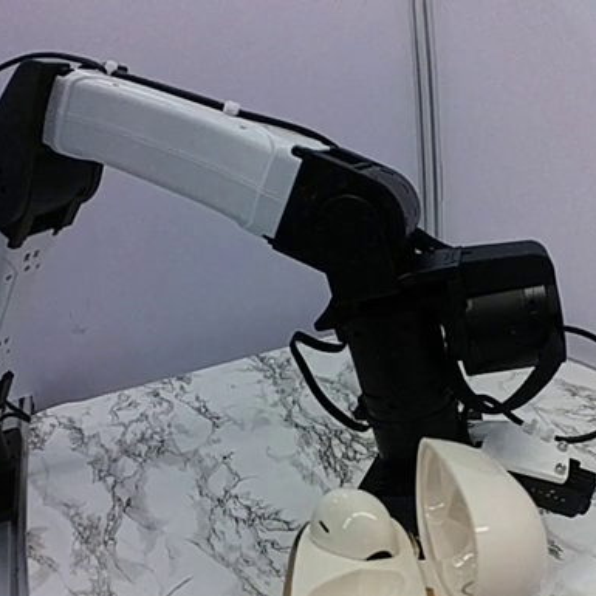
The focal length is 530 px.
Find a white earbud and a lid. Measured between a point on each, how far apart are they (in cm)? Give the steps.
White earbud: at (350, 522), depth ~ 9.0 cm
Lid: at (485, 545), depth ~ 6.5 cm
Difference across the image ~ 1.7 cm
Depth difference = 9.0 - 6.5 = 2.5 cm
Total distance = sqrt(difference across the image**2 + depth difference**2) = sqrt(1.7**2 + 2.5**2) = 3.0 cm
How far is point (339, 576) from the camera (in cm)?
8.0
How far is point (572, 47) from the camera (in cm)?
59.0
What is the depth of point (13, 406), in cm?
65.3
